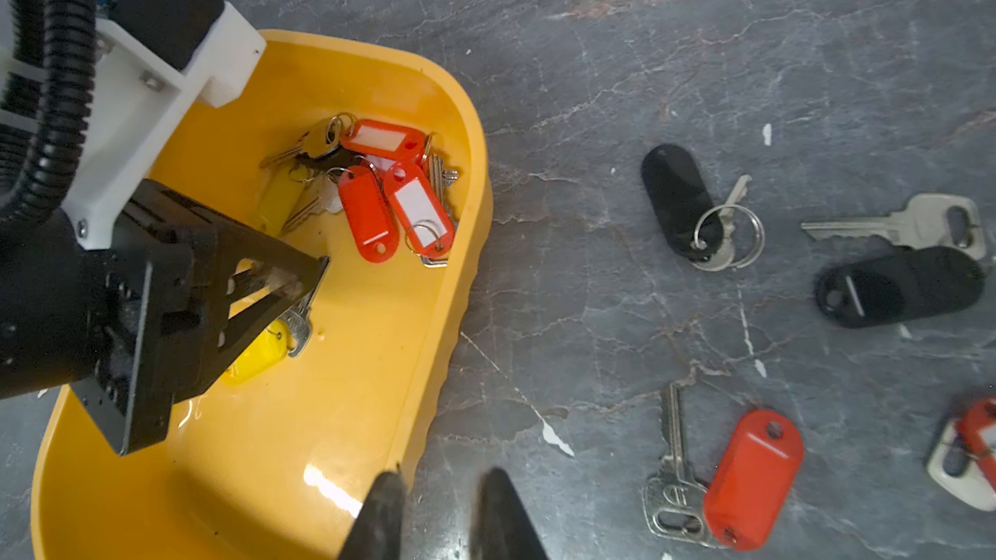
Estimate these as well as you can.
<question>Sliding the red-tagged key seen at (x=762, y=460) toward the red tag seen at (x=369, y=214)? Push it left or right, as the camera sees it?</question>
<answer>left</answer>
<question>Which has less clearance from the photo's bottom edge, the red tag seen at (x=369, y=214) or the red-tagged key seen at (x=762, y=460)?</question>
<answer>the red-tagged key</answer>
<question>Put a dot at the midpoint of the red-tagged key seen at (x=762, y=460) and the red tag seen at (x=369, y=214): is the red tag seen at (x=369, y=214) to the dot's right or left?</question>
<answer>left</answer>
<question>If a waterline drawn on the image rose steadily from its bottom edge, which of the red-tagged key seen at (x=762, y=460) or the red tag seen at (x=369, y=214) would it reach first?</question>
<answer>the red-tagged key</answer>
